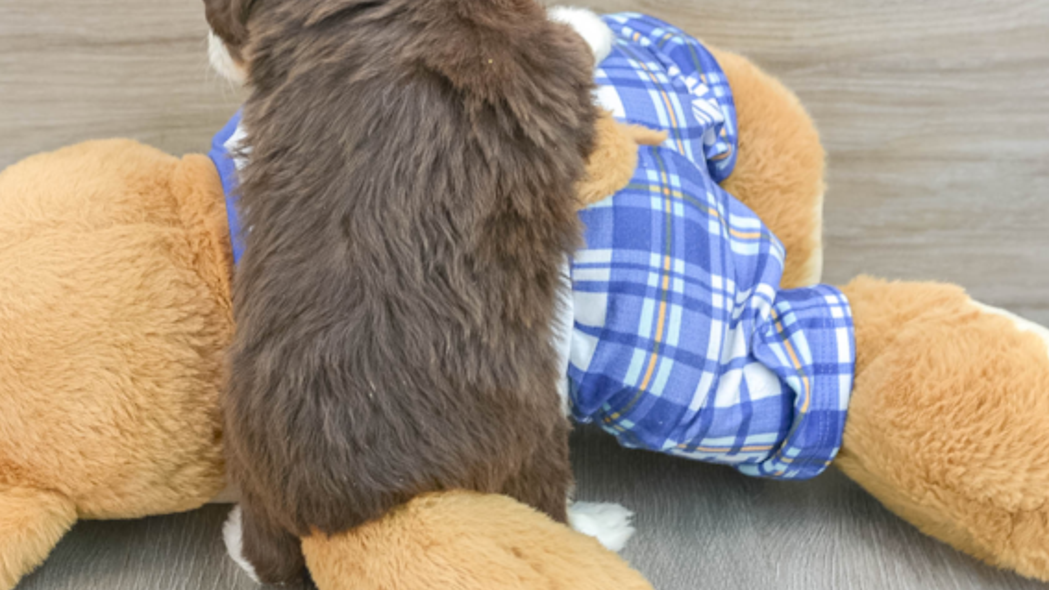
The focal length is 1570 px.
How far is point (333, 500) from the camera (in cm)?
57.8
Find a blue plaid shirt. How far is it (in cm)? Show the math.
Position in the image: (683, 285)
Opposite edges: (605, 19), (811, 474)
Size in pixels = √((811 − 605)² + (474 − 19)²) = 499 px
Real size ≈ 20.8 cm
Depth = focal length × real size ÷ size in pixels = 1570 × 20.8 ÷ 499 = 65.4 cm
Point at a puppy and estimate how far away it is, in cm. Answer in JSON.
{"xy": [387, 196], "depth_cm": 56.2}
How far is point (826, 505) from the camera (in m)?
0.71
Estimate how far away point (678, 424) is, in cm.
64.8
